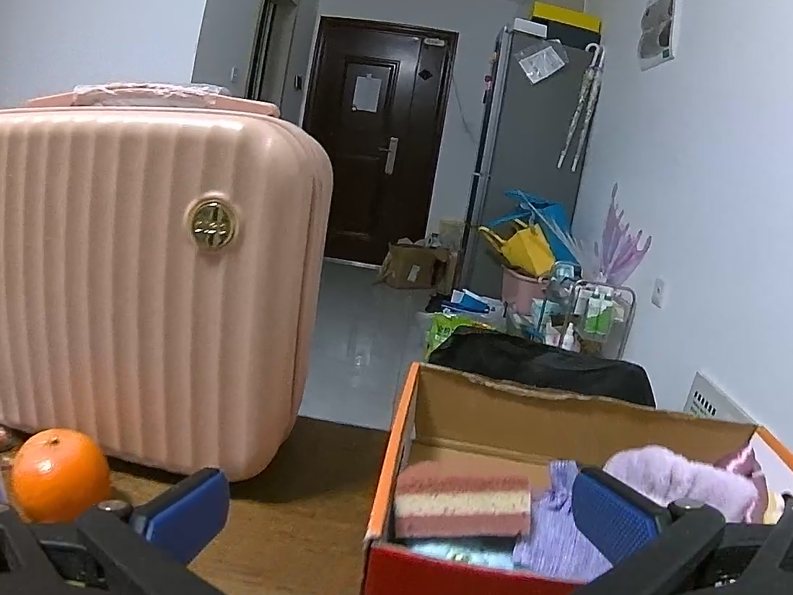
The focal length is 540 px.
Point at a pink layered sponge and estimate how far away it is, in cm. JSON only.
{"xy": [434, 504], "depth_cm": 26.7}
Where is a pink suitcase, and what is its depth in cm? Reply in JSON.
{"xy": [122, 259], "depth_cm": 27.8}
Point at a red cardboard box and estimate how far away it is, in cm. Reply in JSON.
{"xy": [450, 416], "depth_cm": 43.9}
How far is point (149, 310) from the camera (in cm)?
28.8
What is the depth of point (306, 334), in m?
0.385
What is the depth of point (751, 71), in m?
1.124
